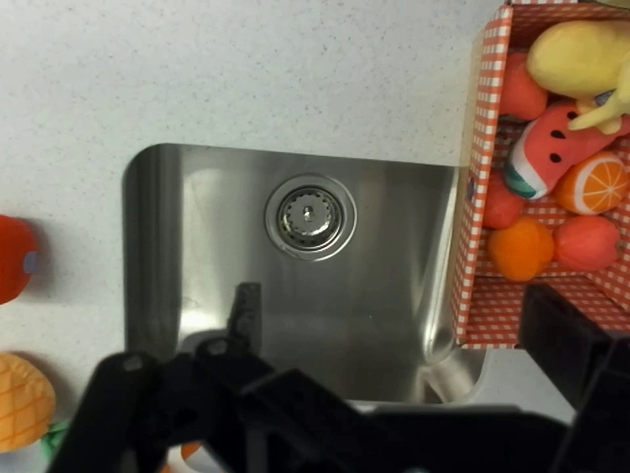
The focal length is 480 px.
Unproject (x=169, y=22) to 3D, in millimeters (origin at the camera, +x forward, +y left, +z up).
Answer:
(397, 121, 179)

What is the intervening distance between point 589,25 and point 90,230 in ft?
1.430

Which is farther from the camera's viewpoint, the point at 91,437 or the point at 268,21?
the point at 268,21

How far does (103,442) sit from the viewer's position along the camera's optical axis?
0.084 m

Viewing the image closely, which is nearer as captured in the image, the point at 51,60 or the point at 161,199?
the point at 51,60

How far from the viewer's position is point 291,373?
0.099 meters

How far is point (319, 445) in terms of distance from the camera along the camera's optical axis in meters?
0.079

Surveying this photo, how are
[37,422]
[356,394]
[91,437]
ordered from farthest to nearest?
1. [356,394]
2. [37,422]
3. [91,437]

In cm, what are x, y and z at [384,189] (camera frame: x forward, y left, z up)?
(48.7, -7.0, 4.7)

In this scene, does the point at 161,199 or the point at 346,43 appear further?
the point at 161,199

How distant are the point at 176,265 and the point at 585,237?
0.390m

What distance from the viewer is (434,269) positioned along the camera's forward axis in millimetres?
520

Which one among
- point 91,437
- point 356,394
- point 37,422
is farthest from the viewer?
point 356,394

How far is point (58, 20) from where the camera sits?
0.390 meters

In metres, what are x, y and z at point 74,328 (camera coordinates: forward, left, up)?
(0.480, 0.245, -0.093)

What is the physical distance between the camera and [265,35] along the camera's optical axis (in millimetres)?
406

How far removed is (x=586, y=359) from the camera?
127mm

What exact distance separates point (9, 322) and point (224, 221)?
23.9 centimetres

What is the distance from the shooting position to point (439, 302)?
1.739 ft

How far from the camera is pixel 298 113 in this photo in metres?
0.430

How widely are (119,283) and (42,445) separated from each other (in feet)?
0.737

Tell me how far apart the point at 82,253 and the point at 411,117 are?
33.5 cm

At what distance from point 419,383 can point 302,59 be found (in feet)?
1.237
